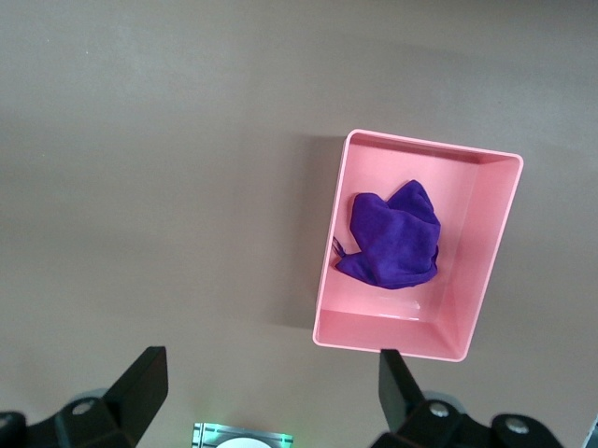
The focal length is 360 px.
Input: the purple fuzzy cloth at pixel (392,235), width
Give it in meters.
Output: I'd estimate 0.138m.
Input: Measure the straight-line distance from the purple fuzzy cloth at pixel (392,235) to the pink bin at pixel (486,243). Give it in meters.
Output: Close to 0.139m.
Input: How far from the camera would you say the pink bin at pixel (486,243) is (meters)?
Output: Maybe 0.542m.
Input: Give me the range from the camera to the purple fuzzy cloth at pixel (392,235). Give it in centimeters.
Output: Somewhere near 55.9cm.
